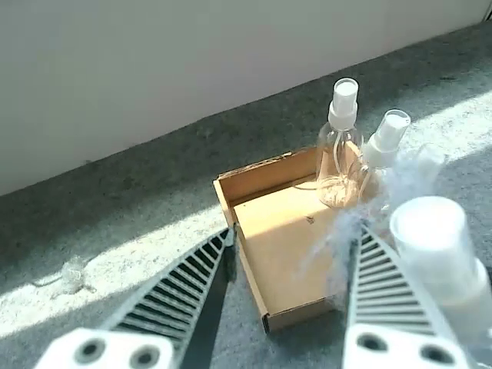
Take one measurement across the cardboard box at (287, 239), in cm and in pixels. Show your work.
True size ≈ 16.1 cm
Edge pixels: (263, 161), (312, 316)
Apparent size = √((312 - 263)² + (316 - 161)²) = 163 px
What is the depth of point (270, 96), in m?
0.510
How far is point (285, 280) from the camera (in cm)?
32.3
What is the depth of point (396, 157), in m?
0.252
